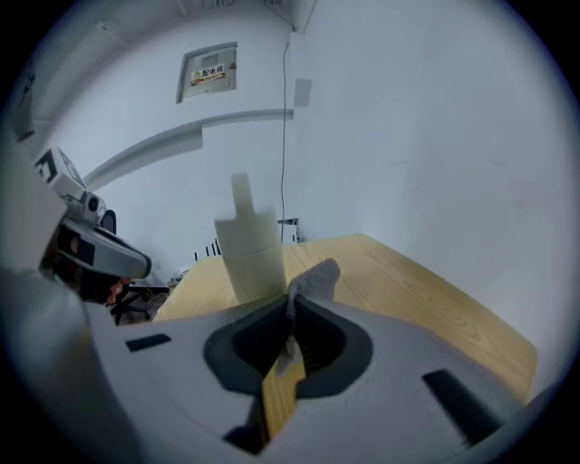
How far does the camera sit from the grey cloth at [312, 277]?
119mm.
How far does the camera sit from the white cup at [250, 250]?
106mm.
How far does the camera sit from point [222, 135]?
797mm.
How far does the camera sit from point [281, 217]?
1052mm.
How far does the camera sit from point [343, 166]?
556mm.
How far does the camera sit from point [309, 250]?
415mm.
